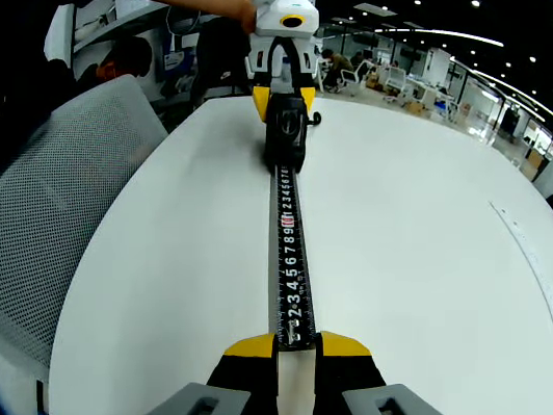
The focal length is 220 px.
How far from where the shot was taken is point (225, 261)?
16.4 centimetres

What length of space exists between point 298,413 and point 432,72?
19.972 feet

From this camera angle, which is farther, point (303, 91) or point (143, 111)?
point (143, 111)

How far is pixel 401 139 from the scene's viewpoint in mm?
377

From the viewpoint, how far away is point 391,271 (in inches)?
6.19

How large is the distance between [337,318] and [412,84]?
16.130 feet

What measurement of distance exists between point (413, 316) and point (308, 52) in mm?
331

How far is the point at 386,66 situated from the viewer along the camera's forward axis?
3.485m

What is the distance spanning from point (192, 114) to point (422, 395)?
1.888 feet

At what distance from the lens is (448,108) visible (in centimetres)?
324.3

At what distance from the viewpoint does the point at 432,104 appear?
3312 millimetres

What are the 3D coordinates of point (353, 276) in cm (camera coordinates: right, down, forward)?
(5.9, 5.2, 15.5)

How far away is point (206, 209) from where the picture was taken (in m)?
0.209

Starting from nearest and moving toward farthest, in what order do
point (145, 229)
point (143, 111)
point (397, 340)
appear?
1. point (397, 340)
2. point (145, 229)
3. point (143, 111)

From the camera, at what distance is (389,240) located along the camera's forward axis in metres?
0.182

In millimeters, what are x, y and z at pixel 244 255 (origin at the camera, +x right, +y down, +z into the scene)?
(-25, 37, 170)

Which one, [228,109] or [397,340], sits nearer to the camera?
[397,340]

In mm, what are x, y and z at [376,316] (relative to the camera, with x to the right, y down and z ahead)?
(70, 76, 129)

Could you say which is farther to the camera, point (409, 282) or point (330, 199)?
point (330, 199)

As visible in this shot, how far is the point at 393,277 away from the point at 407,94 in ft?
15.770

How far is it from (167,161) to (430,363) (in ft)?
1.206

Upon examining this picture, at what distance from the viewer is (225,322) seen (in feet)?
0.420

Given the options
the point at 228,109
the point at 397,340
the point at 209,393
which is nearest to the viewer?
the point at 209,393
